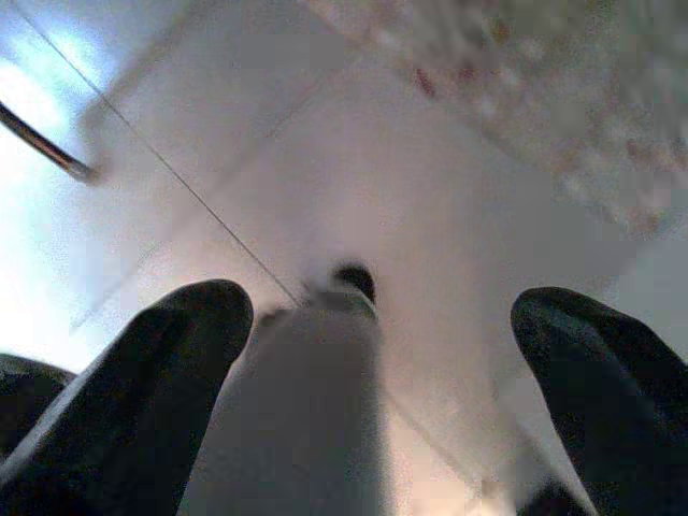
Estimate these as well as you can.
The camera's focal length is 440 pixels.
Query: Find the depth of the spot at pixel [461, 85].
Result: The camera is 61.8cm from the spot at pixel [461, 85].
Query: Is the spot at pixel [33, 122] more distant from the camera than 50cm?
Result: Yes
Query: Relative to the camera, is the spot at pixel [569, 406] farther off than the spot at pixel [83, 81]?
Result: No
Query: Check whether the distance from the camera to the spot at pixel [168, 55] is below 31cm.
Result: No
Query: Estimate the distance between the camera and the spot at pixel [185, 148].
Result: Roughly 64.5cm.
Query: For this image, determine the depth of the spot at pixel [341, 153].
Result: 62.7cm, roughly.
